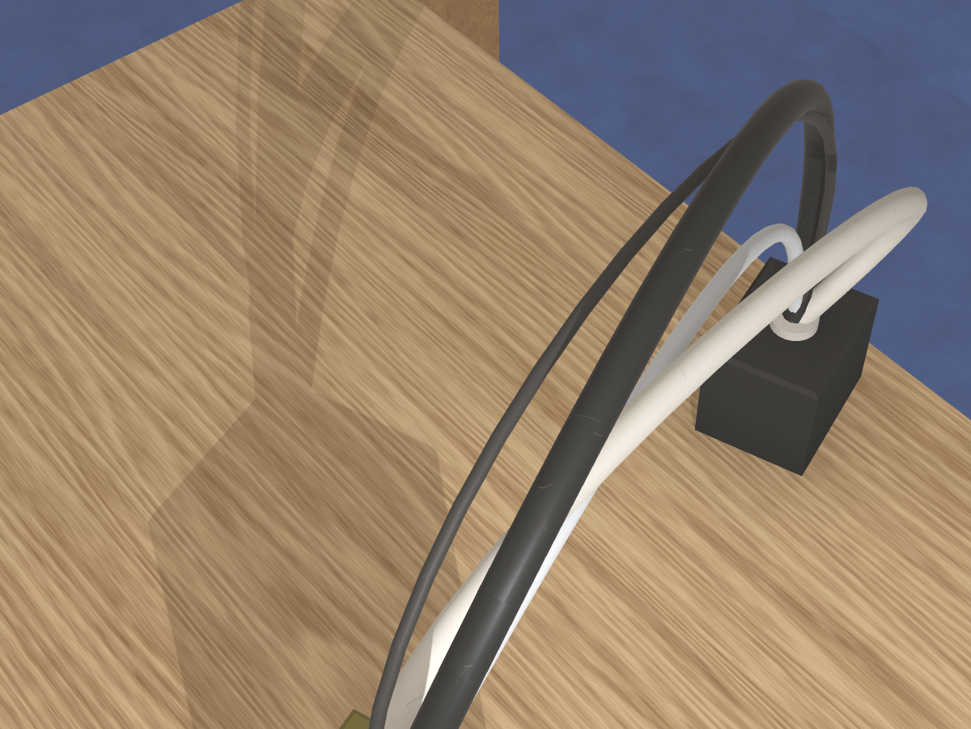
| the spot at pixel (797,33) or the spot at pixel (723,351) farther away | The spot at pixel (797,33). |
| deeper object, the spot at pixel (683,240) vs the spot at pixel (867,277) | The spot at pixel (867,277). |
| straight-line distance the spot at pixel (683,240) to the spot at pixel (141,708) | 14.4 in. |
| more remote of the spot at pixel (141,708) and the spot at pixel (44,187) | The spot at pixel (44,187). |
